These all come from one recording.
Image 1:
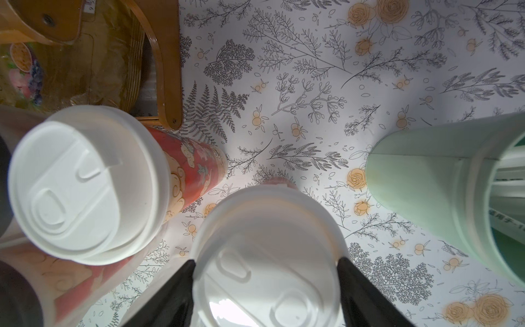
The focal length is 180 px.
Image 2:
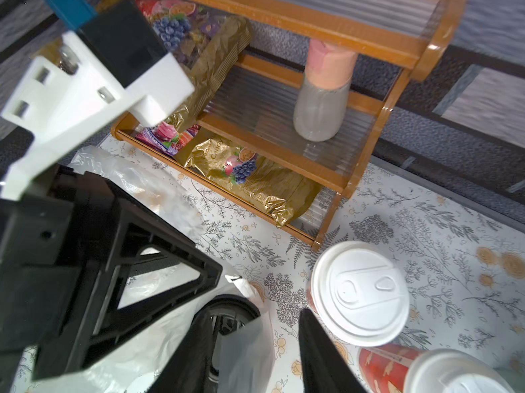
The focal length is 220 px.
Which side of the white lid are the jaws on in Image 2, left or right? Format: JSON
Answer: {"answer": "left"}
